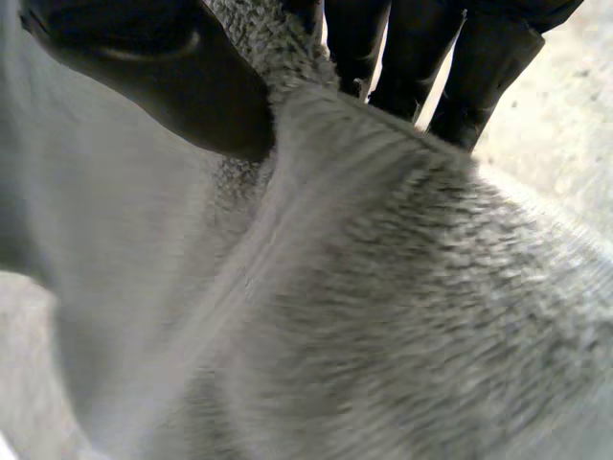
the spot at (37, 341) depth (from camera) = 61.4 centimetres
the spot at (75, 441) distance to camera = 55.9 centimetres
viewer distance to the spot at (25, 293) = 64.3 centimetres
